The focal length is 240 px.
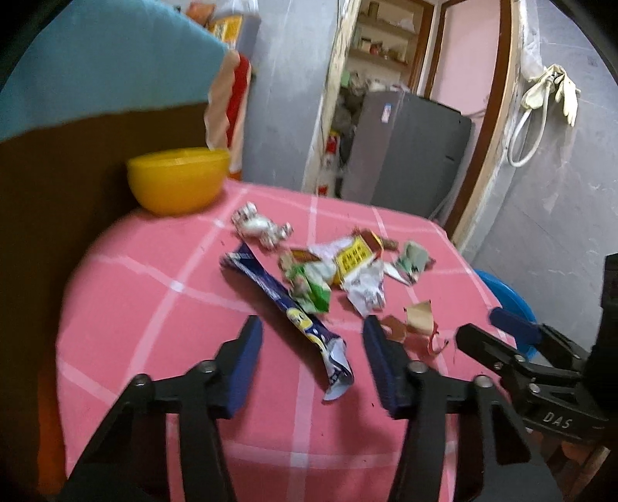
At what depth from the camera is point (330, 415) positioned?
117 mm

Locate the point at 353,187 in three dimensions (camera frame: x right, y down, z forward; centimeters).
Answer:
(26.9, -45.6, 141.3)

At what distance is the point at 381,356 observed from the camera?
0.289 ft

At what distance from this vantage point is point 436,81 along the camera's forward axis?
4.062 feet

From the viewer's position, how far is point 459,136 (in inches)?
38.38

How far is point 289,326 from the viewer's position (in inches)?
6.38

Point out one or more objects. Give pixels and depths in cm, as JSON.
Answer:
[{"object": "yellow bowl", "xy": [178, 180], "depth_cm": 20.5}, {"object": "long dark-blue wrapper", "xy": [277, 293], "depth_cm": 14.8}, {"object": "yellow printed packet", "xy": [353, 256], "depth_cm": 20.7}, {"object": "green wrapper", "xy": [309, 286], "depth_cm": 16.9}, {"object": "silvery twist", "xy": [259, 228], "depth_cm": 22.7}]

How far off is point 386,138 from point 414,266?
99.4 centimetres

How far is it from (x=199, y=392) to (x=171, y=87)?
1.044 ft

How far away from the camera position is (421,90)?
1408 mm

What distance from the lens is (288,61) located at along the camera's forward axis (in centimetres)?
50.3

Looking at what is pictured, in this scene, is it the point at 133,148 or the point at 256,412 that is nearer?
the point at 256,412

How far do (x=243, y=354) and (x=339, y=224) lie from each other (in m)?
0.260

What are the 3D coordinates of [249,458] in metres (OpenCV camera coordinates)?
(-0.032, 0.105, 0.089)

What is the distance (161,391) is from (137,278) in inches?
4.86

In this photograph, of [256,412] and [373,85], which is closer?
[256,412]

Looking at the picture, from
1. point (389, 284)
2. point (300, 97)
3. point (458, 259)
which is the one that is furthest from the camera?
point (300, 97)

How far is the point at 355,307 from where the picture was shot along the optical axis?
0.189 meters
